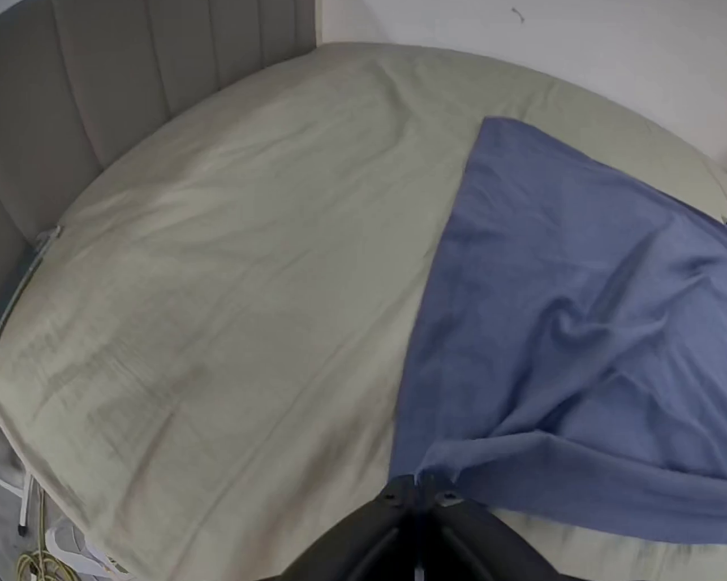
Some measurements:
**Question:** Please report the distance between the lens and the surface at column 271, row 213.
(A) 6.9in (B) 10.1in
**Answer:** B

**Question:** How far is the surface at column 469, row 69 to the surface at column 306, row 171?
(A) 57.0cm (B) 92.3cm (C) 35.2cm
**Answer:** A

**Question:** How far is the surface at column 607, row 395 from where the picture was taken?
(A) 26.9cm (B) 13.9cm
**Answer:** B

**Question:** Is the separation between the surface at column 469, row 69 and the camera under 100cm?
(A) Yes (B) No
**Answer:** A

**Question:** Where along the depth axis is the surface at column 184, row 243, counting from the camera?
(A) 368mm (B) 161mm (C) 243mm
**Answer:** C

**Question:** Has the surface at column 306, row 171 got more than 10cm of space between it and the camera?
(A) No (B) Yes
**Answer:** B

